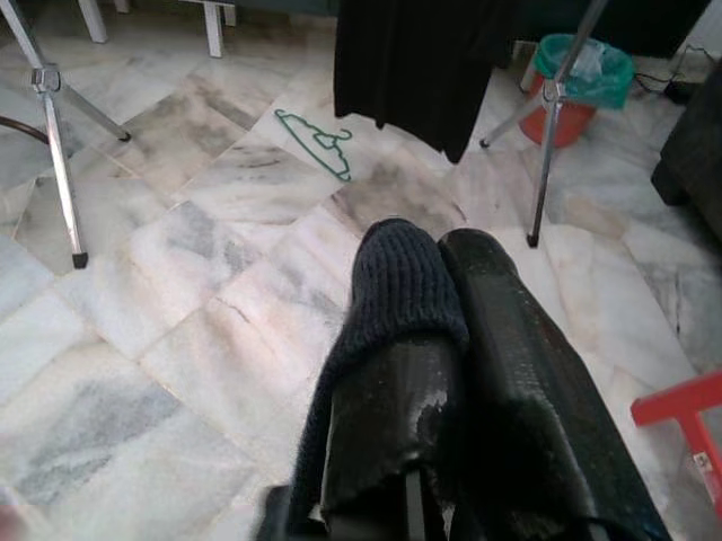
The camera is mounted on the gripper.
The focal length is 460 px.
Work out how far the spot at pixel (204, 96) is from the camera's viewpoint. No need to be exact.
138 cm
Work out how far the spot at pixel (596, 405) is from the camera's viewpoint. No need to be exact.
6 cm
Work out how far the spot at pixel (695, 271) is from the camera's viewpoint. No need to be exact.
118 cm
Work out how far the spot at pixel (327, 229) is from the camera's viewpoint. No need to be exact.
110 cm
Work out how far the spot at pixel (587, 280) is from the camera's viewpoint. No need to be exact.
111 cm
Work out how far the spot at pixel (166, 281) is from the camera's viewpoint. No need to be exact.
96 cm
